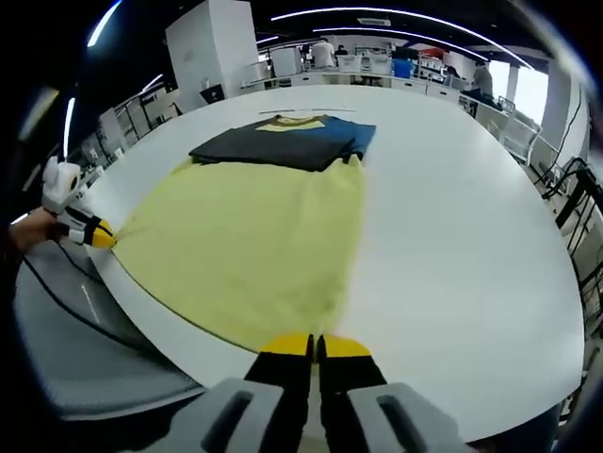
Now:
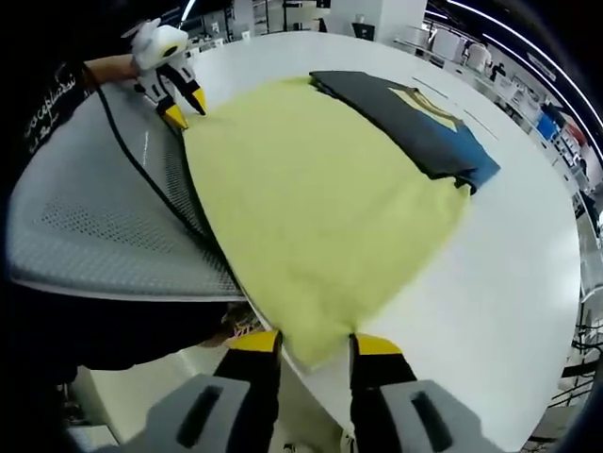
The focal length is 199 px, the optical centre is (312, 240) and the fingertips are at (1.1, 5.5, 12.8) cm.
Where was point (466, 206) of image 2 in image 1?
[361, 170]
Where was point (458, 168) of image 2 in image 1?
[338, 149]
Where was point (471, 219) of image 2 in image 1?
[373, 177]
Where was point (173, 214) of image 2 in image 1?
[121, 344]
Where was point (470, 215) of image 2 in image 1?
[370, 175]
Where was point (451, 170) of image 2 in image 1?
[333, 154]
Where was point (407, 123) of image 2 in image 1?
[282, 145]
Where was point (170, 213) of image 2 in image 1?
[118, 346]
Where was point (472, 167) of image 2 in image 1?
[349, 140]
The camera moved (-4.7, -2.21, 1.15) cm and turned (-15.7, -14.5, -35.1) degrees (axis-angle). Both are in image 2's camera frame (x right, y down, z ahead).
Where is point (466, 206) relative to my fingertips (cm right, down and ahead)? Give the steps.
In image 1: (361, 170)
Lens distortion: too large to triangulate
Depth ≈ 16.1 cm
Right of the camera ≈ 16.3 cm
Down from the camera ≈ -3.6 cm
Offset = (right, down, depth) − fingertips = (16.3, -3.6, 16.1) − (1.1, 5.5, 12.8) = (15.2, -9.1, 3.3) cm
Would the fingertips close on that exact spot? no
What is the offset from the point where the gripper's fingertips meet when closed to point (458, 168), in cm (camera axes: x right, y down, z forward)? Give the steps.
In image 1: (338, 149)
Lens distortion: too large to triangulate
Depth ≈ 17.4 cm
Right of the camera ≈ 17.0 cm
Down from the camera ≈ -8.4 cm
Offset = (right, down, depth) − fingertips = (17.0, -8.4, 17.4) − (1.1, 5.5, 12.8) = (15.9, -13.9, 4.6) cm
Would the fingertips close on that exact spot? no
